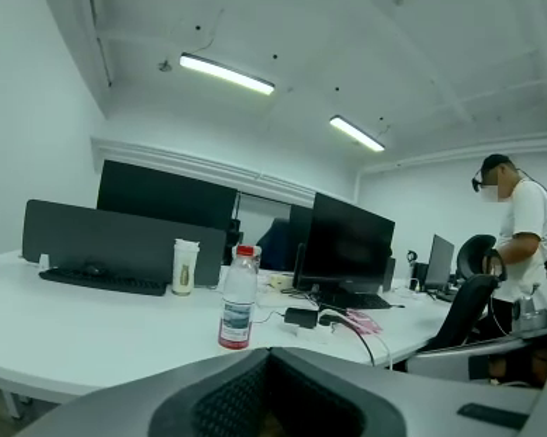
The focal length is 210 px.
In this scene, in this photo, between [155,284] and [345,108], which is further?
[345,108]

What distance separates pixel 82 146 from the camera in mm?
2194

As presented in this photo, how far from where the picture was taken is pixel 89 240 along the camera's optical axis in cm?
61.1

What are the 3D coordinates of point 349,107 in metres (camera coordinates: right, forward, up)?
(1.280, 3.380, 1.901)

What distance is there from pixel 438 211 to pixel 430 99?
1815mm

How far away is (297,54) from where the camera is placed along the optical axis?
2.529 m

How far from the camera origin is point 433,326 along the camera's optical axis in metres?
0.714

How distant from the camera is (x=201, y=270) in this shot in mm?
803

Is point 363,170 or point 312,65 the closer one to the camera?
point 312,65

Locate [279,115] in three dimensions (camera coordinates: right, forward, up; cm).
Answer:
(11.3, 379.9, 189.9)

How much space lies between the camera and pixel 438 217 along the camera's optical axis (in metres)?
3.150

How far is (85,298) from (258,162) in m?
3.570

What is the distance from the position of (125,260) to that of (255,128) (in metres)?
3.574

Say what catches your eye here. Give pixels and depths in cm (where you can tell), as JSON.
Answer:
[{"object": "person", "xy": [520, 222]}, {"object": "bottle", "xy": [235, 301], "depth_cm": 34.5}]

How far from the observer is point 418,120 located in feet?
10.572

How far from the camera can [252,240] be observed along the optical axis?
411.4cm

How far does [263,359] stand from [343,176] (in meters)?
4.952

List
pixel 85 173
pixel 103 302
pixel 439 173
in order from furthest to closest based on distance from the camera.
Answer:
pixel 439 173
pixel 85 173
pixel 103 302
